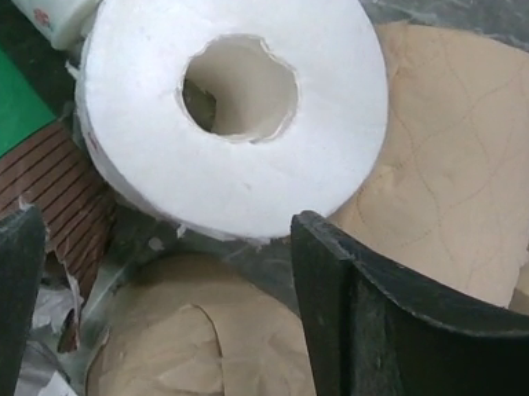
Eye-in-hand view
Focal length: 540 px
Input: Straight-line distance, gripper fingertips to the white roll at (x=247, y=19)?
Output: roughly 7.9 cm
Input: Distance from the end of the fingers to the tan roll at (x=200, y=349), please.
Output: roughly 5.9 cm
